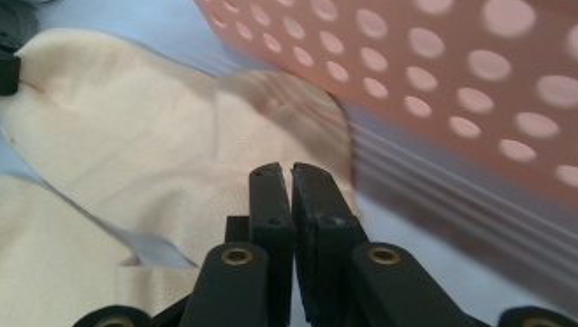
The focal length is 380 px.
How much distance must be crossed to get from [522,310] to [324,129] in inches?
3.68

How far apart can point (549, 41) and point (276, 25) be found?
83mm

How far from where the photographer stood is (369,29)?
10.6 centimetres

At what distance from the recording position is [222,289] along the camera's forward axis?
6.1cm

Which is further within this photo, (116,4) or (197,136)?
(116,4)

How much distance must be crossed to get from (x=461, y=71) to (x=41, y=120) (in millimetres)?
183

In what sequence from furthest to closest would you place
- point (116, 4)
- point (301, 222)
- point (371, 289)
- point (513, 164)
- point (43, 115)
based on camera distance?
1. point (116, 4)
2. point (43, 115)
3. point (513, 164)
4. point (301, 222)
5. point (371, 289)

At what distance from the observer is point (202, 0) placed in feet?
0.507

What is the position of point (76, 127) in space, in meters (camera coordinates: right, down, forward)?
(-0.104, -0.018, 0.178)

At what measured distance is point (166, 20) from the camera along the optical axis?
0.202 m

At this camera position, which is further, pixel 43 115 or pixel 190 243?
pixel 43 115

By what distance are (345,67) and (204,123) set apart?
0.215ft

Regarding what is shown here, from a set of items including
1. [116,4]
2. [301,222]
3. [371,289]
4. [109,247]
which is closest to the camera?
[371,289]

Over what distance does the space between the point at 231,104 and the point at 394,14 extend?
7.6 cm

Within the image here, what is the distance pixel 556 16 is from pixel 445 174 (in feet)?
0.240

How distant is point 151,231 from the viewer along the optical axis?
0.145 meters

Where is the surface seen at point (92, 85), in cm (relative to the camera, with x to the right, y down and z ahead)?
(-10.0, -4.0, 18.6)

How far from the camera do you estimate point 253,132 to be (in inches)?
5.61

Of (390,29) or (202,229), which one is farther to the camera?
(202,229)

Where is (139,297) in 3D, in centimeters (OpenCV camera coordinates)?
(-5.1, 4.6, 12.5)

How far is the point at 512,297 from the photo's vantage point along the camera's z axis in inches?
4.69

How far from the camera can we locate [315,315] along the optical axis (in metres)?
0.079

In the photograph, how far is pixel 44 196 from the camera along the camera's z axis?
17.1cm
